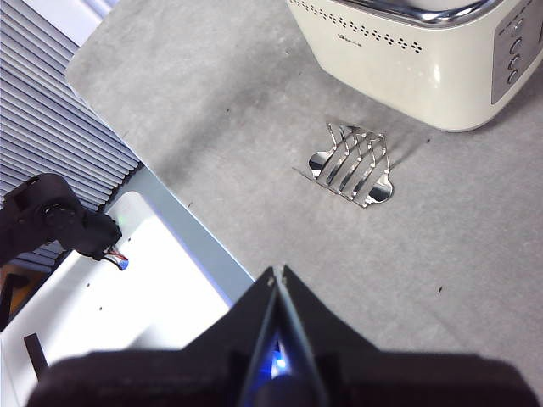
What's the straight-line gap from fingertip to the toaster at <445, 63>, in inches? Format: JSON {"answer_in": 10.6}
